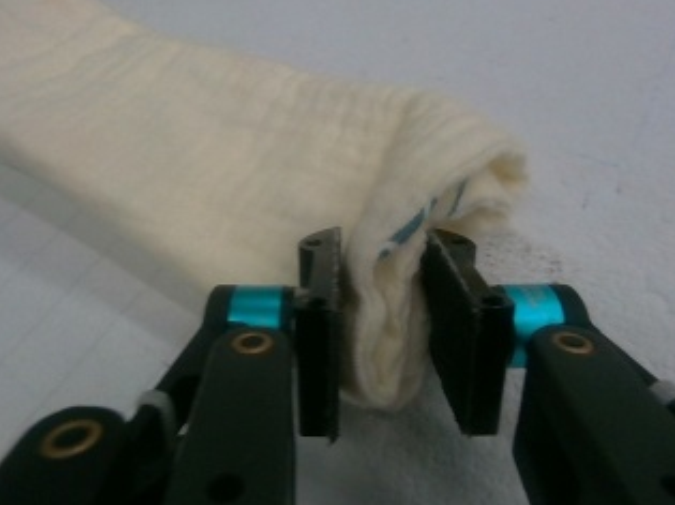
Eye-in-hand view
Quick one: depth of the spot at pixel (178, 302) in cm?
Maybe 12.2cm.
Which one's further back, the spot at pixel (502, 471) or the spot at pixel (26, 390)?
The spot at pixel (26, 390) is further away.
Please identify which of the spot at pixel (3, 418) and the spot at pixel (305, 253) is nearest the camera.
I'd say the spot at pixel (305, 253).
How far from the spot at pixel (258, 193) is the spot at pixel (305, 253) in cm?
I'd say 2.8cm.
The spot at pixel (3, 418) is how far from the spot at pixel (502, 471) in cm?
~11.7cm
What's the depth to the spot at pixel (444, 465) in cm?
Approximately 9.5cm.
Determine the distance from the spot at pixel (178, 302) to the spot at pixel (444, 465). Use cm.
I'd say 7.6cm.
What's the z-distance of the spot at pixel (258, 193) from the camera in cm?
Depth: 10.7cm.
